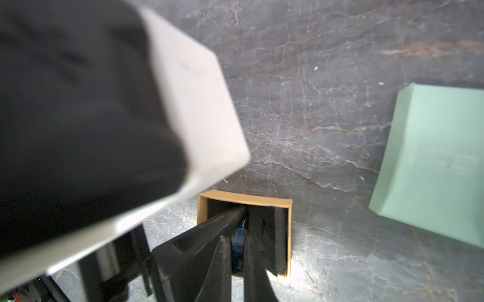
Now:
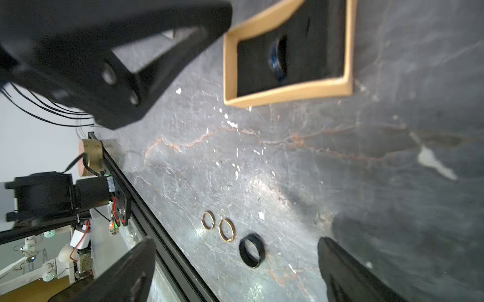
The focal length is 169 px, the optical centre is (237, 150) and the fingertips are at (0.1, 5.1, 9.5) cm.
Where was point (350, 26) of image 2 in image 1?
[289, 243]
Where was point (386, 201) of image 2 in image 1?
out of view
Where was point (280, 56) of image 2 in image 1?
[243, 236]
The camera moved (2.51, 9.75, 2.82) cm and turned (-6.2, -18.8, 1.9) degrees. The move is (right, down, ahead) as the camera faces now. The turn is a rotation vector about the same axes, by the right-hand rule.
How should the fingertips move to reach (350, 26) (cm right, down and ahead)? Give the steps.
Same point in image 1: (289, 243)
Lens distortion: small, but non-square pixels can throw off triangulation
Depth by eye ≈ 7.6 cm
Right of the camera ≈ 5.1 cm
Down from the camera ≈ -5.2 cm
Offset = (right, down, depth) - fingertips = (5.1, -5.2, 7.6) - (0.1, 5.1, 9.5) = (5.0, -10.3, -1.9) cm
Between the fingers? no
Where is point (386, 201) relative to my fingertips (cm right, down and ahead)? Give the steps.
Same point in image 1: out of view, so can't triangulate
Depth by eye ≈ 8.8 cm
Right of the camera ≈ 7.8 cm
Down from the camera ≈ 2.5 cm
Offset = (right, down, depth) - fingertips = (7.8, 2.5, 8.8) - (0.1, 5.1, 9.5) = (7.7, -2.6, -0.7) cm
Between the fingers? no
